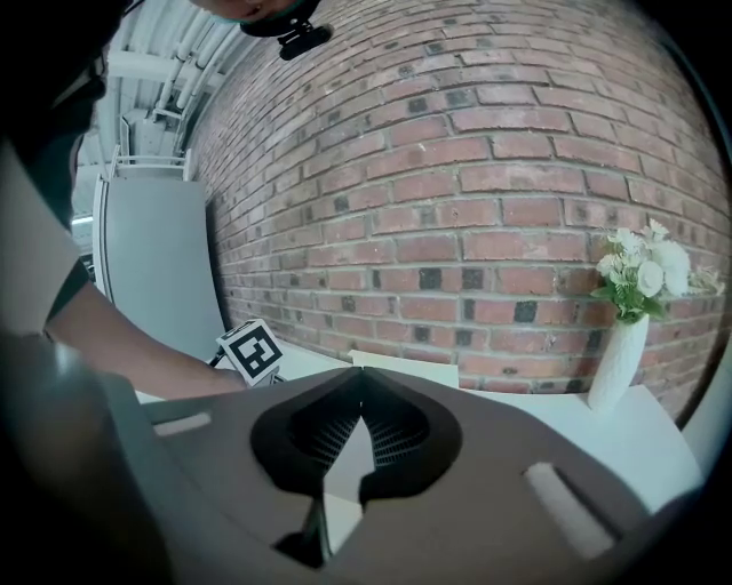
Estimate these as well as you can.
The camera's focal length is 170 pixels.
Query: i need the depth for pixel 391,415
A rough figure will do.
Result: approximately 72 millimeters
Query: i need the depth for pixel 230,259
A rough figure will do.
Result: approximately 683 millimeters
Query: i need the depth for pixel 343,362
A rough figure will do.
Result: approximately 444 millimeters
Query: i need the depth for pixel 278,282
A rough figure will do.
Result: approximately 529 millimeters
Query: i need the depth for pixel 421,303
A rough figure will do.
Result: approximately 330 millimeters
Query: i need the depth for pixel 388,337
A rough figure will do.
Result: approximately 382 millimeters
